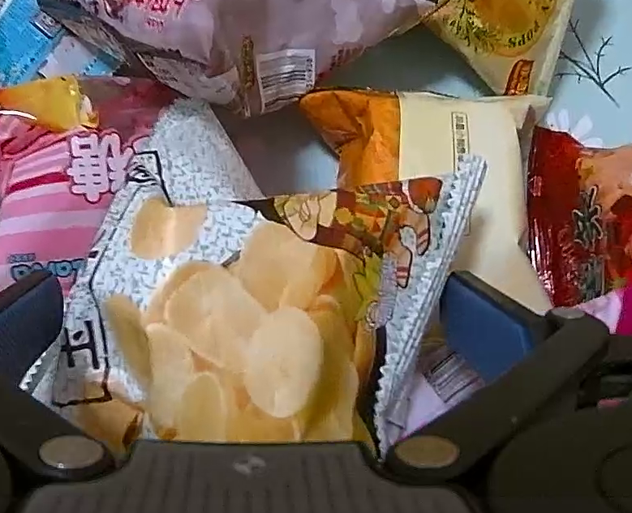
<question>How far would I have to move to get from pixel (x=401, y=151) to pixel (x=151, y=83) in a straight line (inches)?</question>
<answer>3.5 in</answer>
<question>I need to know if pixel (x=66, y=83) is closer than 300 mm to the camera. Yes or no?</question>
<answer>yes</answer>
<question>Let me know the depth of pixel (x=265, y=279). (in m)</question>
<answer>0.123 m</answer>
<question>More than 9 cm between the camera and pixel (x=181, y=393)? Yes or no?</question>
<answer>yes</answer>
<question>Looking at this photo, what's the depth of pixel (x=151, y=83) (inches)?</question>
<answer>7.8 in</answer>
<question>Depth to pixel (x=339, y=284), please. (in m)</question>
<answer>0.129 m</answer>
